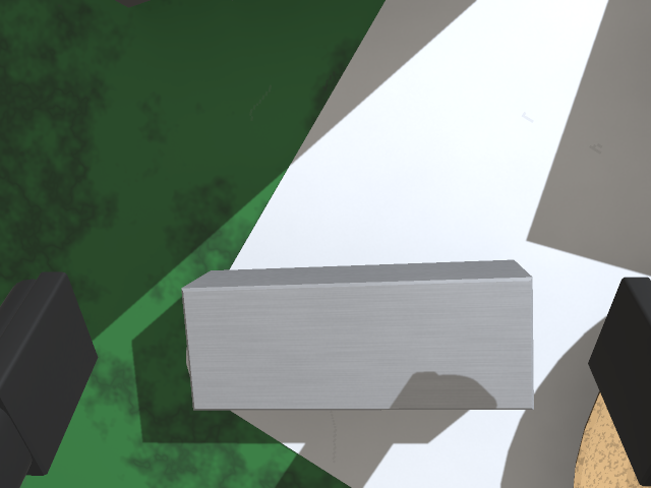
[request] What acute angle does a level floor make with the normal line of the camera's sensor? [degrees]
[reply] 79
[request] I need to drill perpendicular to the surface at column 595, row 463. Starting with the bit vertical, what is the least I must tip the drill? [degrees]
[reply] 34
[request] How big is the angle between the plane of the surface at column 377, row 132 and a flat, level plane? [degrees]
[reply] 0
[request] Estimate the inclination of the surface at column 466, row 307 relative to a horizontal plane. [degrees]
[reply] 0
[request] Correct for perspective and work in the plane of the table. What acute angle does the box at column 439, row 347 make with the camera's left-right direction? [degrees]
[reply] 3
